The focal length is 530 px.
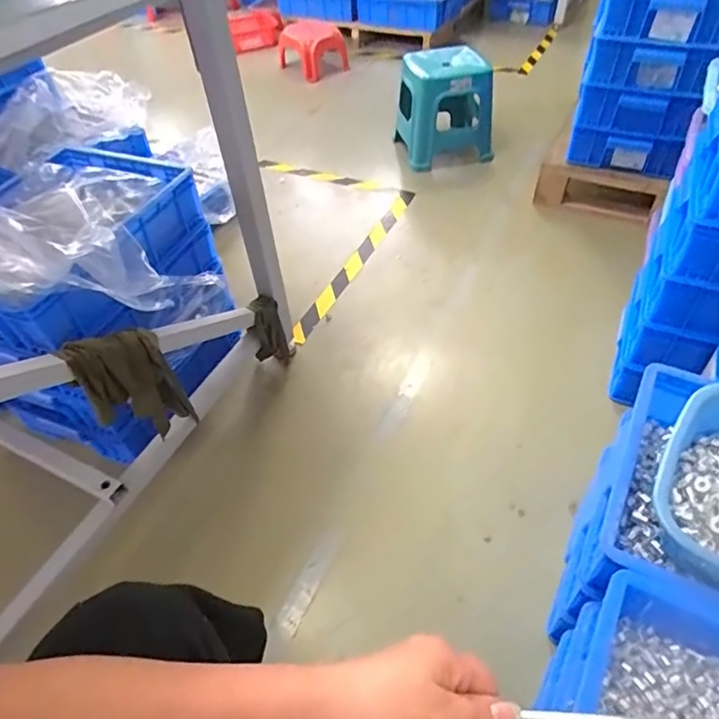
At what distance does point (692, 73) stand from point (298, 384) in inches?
45.36

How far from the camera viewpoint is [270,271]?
3.381ft

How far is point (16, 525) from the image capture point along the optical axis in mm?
1120

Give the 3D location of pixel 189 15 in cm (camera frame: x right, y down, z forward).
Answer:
(-22.6, -45.6, 69.9)

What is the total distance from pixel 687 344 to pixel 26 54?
994 mm

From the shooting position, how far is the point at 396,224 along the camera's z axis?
1491 millimetres

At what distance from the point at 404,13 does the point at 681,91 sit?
1.43m

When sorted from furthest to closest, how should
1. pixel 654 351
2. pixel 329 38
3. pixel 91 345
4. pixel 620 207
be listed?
pixel 329 38 > pixel 620 207 > pixel 654 351 > pixel 91 345

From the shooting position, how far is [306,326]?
1.31 metres

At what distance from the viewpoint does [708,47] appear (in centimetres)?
117.6

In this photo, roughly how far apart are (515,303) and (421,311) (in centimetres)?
24.3

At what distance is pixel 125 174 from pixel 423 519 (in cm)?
80.3

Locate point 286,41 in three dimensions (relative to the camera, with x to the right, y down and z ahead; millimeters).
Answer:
(-318, -1384, 2296)

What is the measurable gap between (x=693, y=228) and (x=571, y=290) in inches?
21.67

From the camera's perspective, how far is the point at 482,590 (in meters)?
0.83

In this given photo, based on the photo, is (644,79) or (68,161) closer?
(68,161)

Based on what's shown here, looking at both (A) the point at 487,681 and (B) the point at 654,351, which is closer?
(A) the point at 487,681

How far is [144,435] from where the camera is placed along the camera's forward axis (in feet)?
3.09

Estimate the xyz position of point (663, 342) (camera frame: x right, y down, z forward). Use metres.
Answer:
(0.535, -0.029, 0.930)

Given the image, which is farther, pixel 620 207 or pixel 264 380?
pixel 620 207

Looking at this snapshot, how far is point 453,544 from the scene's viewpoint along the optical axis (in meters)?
0.90

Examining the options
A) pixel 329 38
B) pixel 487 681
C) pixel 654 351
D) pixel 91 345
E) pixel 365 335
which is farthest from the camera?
pixel 329 38

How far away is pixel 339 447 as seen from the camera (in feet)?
3.33
